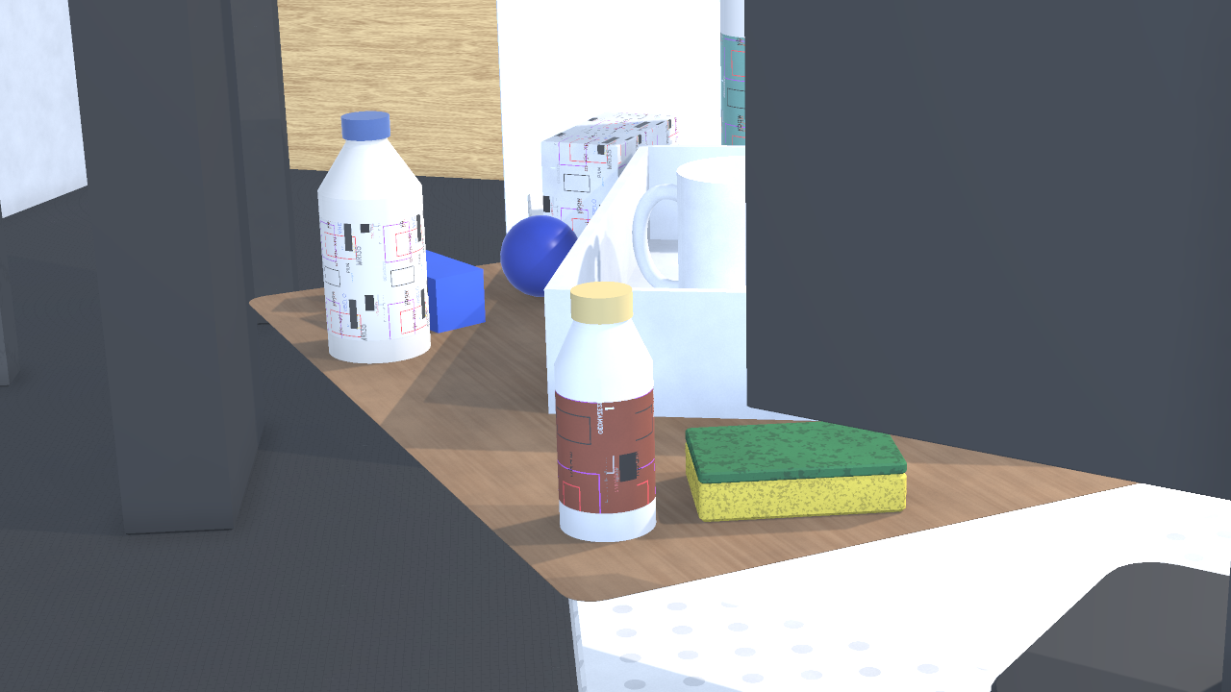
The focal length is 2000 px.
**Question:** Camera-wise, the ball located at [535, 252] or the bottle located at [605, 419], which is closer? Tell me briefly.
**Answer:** The bottle is nearer.

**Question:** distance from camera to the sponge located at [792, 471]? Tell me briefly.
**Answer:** I'd say 38.9 inches.

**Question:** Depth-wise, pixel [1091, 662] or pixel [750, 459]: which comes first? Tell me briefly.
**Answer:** Pixel [1091, 662].

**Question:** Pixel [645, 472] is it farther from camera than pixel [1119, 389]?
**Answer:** yes

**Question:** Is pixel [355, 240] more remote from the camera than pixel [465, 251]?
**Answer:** no

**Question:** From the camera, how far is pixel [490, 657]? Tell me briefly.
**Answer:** 88.4 inches or so.

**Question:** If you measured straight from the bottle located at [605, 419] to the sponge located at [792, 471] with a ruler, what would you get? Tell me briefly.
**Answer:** Close to 4.0 inches.

